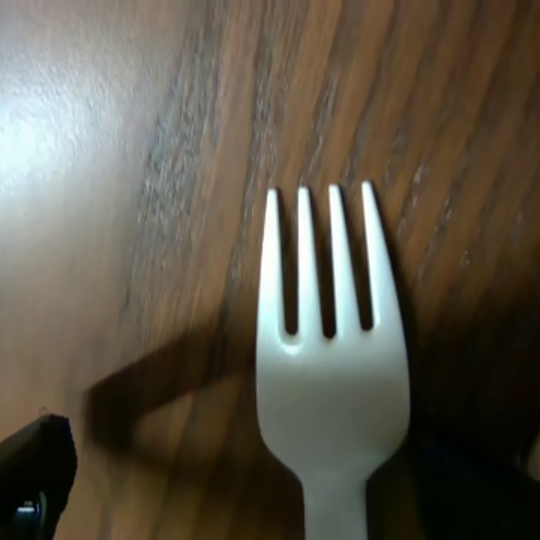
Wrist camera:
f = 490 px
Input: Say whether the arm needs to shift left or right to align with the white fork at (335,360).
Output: right
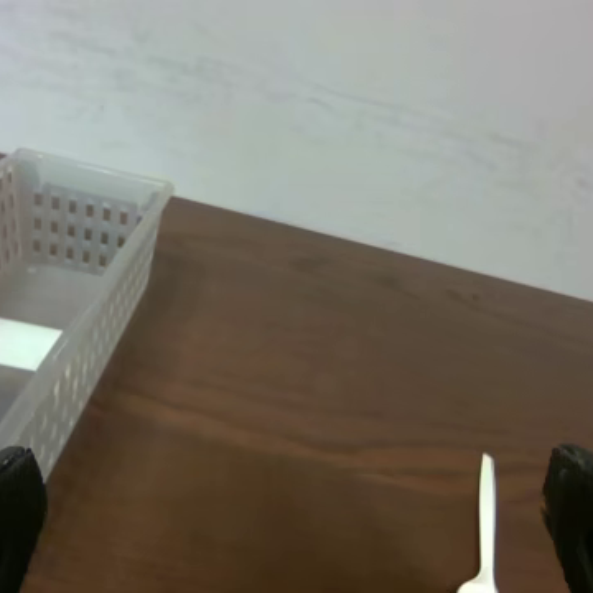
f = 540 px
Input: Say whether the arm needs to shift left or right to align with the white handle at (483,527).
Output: right
